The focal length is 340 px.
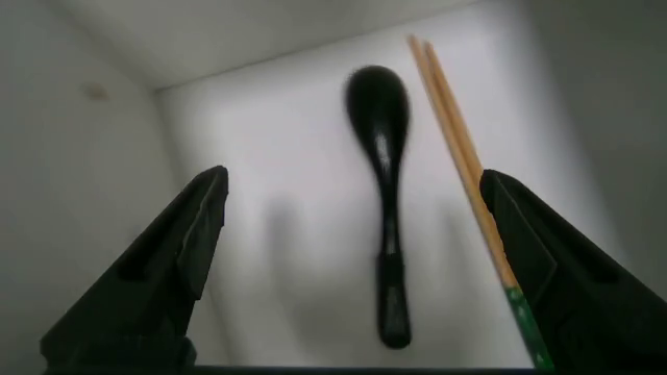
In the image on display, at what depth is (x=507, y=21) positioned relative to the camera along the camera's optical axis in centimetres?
22.8

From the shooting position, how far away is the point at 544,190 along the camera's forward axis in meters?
0.215

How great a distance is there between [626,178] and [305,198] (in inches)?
8.09

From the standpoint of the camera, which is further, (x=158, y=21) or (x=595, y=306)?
(x=158, y=21)

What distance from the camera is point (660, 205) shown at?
21.3cm

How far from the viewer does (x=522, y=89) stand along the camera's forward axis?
0.223 m

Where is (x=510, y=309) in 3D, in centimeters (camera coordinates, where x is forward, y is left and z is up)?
(20.3, -10.7, -7.4)

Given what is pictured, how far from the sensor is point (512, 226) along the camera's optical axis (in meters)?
0.103

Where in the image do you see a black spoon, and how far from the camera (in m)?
(385, 156), 0.200 m

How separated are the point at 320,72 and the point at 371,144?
5.9 centimetres

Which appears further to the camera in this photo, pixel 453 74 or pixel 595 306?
pixel 453 74

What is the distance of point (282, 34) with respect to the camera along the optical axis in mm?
195

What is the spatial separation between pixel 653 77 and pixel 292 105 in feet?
0.784

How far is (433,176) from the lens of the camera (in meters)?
0.213

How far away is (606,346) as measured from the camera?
0.219 ft

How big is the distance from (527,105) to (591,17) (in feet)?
0.255

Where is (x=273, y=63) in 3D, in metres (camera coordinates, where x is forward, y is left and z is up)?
(0.216, 0.037, 0.078)

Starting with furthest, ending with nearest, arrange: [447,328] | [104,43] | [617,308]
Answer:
1. [447,328]
2. [104,43]
3. [617,308]
